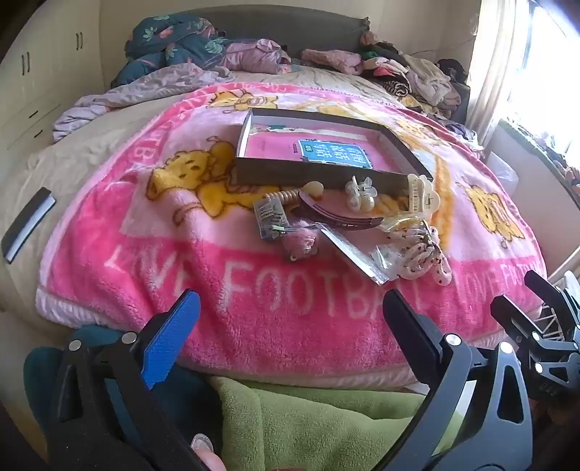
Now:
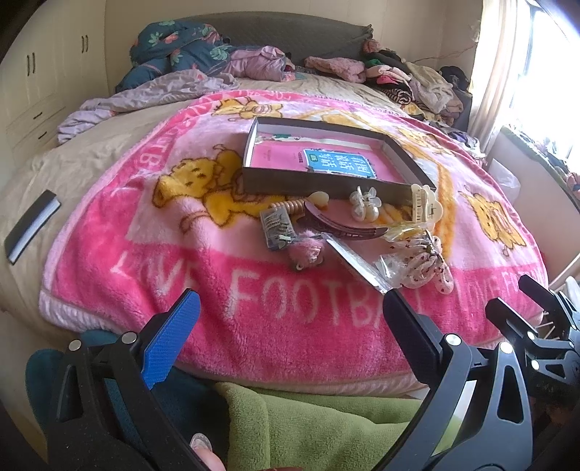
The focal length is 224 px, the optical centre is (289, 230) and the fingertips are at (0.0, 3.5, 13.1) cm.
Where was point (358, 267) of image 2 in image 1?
[353, 258]
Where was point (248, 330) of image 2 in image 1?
[242, 323]
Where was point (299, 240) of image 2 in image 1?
[293, 230]
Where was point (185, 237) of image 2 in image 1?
[178, 229]
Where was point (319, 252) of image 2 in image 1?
[313, 243]
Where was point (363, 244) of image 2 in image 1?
[358, 234]
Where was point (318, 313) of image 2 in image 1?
[314, 305]
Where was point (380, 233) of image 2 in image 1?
[375, 223]
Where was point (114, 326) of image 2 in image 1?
[109, 321]
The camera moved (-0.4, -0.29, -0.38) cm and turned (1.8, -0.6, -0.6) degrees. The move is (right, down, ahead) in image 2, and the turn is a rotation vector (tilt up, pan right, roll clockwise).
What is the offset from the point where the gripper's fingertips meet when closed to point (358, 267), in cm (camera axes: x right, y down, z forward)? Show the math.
Same point in image 1: (353, 258)
Lens distortion: small
Without the rotation = (353, 258) rotated by (-1.8, 0.6, 0.6) degrees = (356, 266)
Shift in x = 356 - 358 = -2 px, too small to triangulate
Estimated depth ≈ 20.4 cm
Right of the camera ≈ 6.5 cm
Down from the camera ≈ 3.5 cm
Offset = (right, down, depth) - fingertips = (6.5, 3.5, 20.4) - (0.0, 3.5, 13.1) = (6.5, 0.0, 7.3) cm
Between the fingers? no
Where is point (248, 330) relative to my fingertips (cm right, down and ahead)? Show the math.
Same point in image 1: (242, 323)
Lens distortion: small
Without the rotation = (242, 323) rotated by (-1.8, 0.6, 0.6) degrees = (243, 331)
Shift in x = 243 - 248 = -5 px, too small to triangulate
Estimated depth ≈ 18.8 cm
Right of the camera ≈ -3.8 cm
Down from the camera ≈ 9.2 cm
Offset = (right, down, depth) - fingertips = (-3.8, 9.2, 18.8) - (0.0, 3.5, 13.1) = (-3.8, 5.7, 5.7) cm
Between the fingers? no
